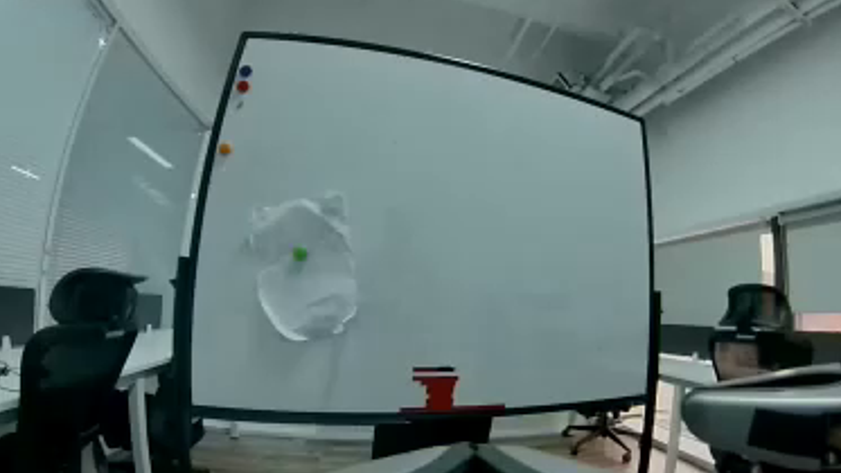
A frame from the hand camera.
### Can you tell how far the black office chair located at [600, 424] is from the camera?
2667 millimeters

